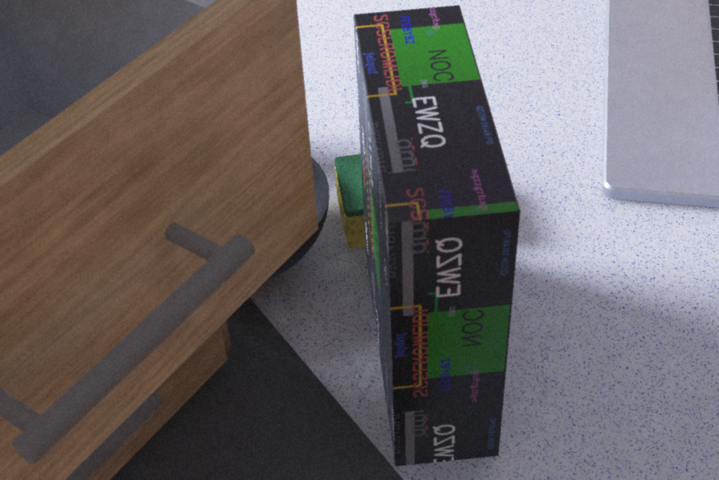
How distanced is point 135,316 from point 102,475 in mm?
219

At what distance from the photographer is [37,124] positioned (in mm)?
607

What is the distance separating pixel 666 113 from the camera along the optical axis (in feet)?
2.80

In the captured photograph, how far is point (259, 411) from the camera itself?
0.68 metres

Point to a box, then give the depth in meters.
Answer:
(435, 232), 0.510 meters

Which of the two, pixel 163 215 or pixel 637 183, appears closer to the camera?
pixel 163 215

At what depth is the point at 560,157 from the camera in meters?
0.84

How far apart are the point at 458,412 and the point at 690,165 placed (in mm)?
315

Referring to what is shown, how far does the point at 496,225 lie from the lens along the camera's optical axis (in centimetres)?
51.0

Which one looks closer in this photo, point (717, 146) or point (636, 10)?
point (717, 146)

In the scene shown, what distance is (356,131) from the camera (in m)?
0.87

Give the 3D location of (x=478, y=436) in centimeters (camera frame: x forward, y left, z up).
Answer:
(63.0, -7.0, -11.5)

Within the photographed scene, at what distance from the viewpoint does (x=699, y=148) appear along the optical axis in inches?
32.37

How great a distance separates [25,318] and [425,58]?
0.954 feet

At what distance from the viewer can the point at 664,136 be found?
83.3cm

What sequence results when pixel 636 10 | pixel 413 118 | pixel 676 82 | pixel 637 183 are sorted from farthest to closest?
pixel 636 10
pixel 676 82
pixel 637 183
pixel 413 118

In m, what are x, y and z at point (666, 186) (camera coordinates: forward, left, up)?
(0.793, -0.227, 0.039)

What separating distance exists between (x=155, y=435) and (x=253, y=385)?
6.9cm
